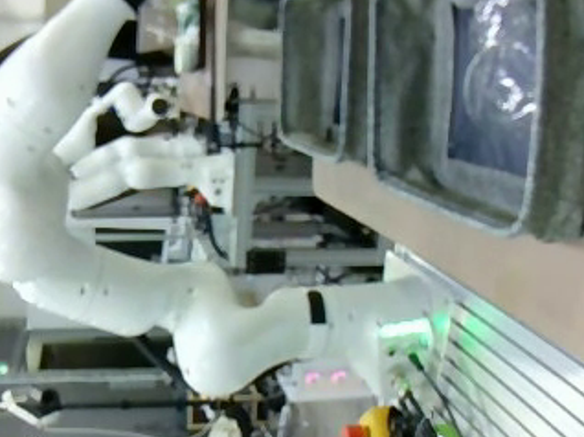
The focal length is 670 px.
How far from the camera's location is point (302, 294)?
3.317 feet

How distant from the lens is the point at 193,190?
9.745 feet

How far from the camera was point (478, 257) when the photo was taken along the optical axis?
2.140ft

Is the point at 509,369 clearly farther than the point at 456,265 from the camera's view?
Yes

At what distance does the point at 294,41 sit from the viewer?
1.019 metres

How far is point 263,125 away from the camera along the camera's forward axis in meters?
2.477

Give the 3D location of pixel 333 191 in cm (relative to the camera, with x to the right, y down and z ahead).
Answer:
(6.6, -4.2, 106.2)

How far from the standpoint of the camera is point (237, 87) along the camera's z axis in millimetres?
2422

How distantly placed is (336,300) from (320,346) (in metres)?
0.073

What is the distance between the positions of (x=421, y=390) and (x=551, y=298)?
1.598ft

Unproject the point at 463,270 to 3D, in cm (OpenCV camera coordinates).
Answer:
(17.8, 5.2, 68.0)

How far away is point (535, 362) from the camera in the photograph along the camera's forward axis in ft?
2.502

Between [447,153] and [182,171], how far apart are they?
1.992m

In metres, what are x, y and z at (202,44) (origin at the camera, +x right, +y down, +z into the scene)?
(-0.336, -0.683, 2.562)

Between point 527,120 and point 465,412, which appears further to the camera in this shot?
point 465,412

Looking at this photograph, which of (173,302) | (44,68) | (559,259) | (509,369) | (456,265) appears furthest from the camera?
(173,302)

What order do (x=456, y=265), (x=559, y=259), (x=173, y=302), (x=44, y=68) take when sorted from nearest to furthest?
(x=559, y=259) < (x=44, y=68) < (x=456, y=265) < (x=173, y=302)

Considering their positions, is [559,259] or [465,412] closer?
[559,259]

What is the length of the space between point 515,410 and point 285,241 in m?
1.932

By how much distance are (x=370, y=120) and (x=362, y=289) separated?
0.395 metres

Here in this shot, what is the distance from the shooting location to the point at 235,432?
3.697m

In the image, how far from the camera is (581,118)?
45.0 centimetres
